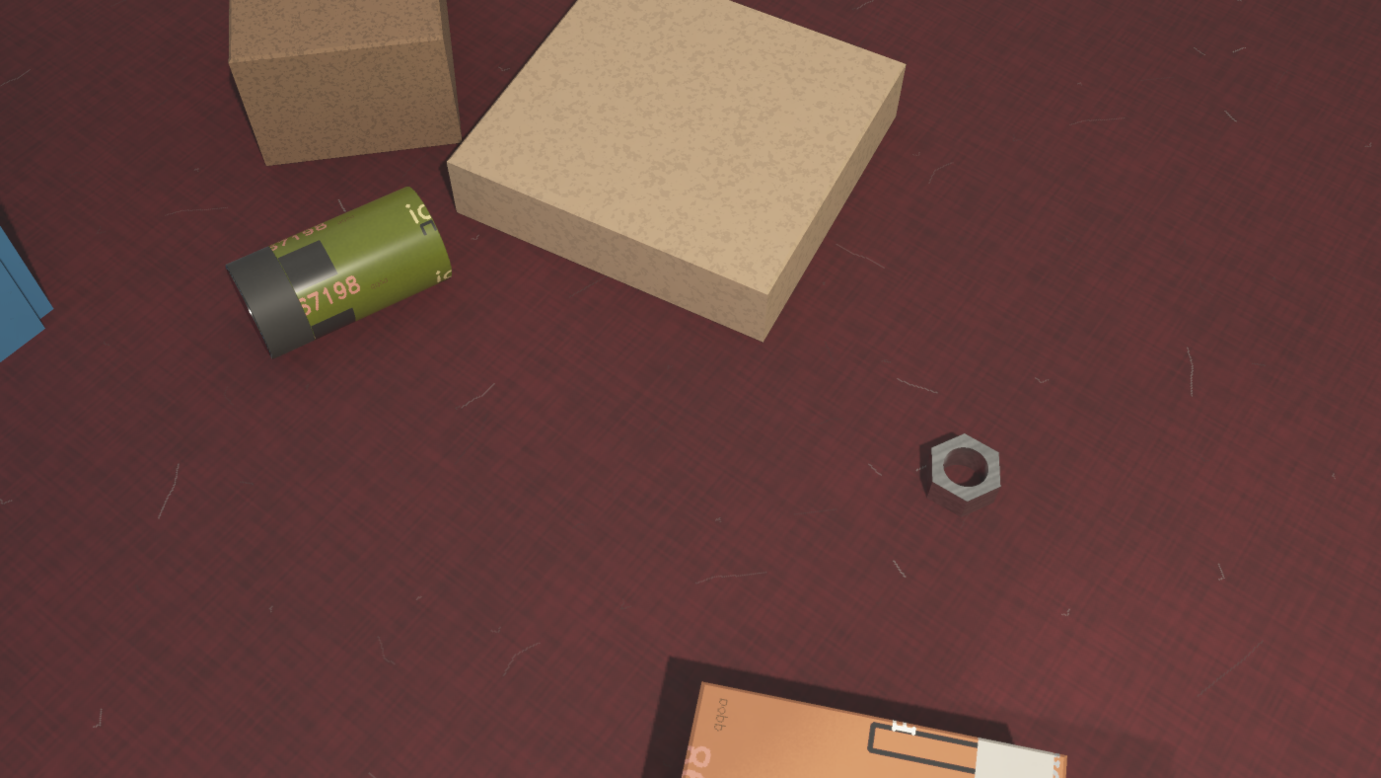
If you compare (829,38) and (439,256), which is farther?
(829,38)

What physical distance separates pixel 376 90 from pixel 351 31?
0.017 metres

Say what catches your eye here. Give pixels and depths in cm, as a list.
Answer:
- box [681, 149]: 36.2 cm
- nut [972, 459]: 33.4 cm

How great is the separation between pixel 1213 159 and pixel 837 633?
185 mm

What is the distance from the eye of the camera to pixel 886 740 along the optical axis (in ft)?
0.882

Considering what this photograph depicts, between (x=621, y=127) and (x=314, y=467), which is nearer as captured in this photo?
(x=314, y=467)

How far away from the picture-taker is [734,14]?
1.279 ft

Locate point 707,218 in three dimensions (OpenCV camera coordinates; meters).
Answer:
(0.004, -0.043, 0.350)

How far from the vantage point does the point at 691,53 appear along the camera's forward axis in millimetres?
381

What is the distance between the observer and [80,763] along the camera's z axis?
0.968ft

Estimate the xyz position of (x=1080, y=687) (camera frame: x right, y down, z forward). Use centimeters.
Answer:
(8.7, 6.7, 30.7)

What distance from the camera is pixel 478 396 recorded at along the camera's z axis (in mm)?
346

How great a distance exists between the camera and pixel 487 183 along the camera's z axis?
358 mm

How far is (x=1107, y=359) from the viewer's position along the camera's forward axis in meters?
0.355

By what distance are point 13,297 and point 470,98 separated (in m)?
0.135

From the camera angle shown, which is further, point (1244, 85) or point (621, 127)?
point (1244, 85)

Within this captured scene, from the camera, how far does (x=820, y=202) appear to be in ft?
1.159

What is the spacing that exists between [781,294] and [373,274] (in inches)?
4.05
